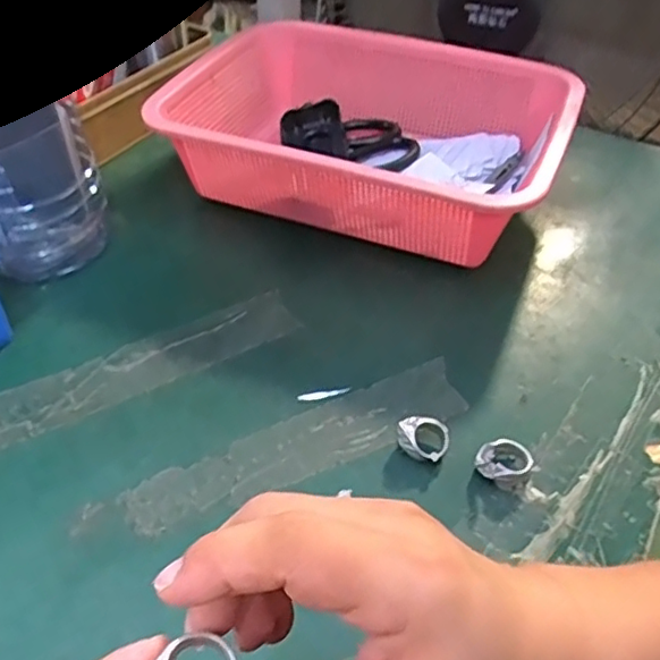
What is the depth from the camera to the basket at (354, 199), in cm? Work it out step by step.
Edges: (168, 80), (554, 180)
True span parallel to the image plane ~ 32.4 cm
Apparent span = sqrt((554 - 168)**2 + (180 - 80)**2) = 399 px
Focal length ~ 660 px
Depth = focal length * true span / apparent span = 660 * 32.4 / 399 = 53.6 cm
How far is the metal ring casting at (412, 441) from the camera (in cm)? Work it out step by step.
Edges: (396, 439), (449, 439)
True span parallel to the image plane ~ 2.9 cm
Apparent span = 449 - 396 = 53 px
Depth = focal length * true span / apparent span = 660 * 2.9 / 53 = 36.1 cm
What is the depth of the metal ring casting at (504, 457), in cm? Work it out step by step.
Edges: (474, 460), (534, 460)
True span parallel to the image plane ~ 3.2 cm
Apparent span = 534 - 474 = 60 px
Depth = focal length * true span / apparent span = 660 * 3.2 / 60 = 35.2 cm
